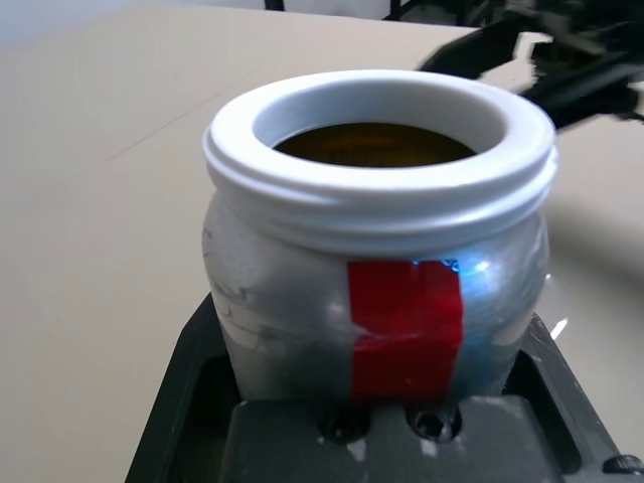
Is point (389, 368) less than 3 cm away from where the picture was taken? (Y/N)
N
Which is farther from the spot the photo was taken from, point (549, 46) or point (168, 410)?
The more distant is point (549, 46).
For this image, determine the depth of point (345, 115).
It's 9.1 cm away.
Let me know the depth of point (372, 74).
Roughly 8.9 cm from the viewpoint.
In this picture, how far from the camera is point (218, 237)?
About 6.9 cm from the camera.
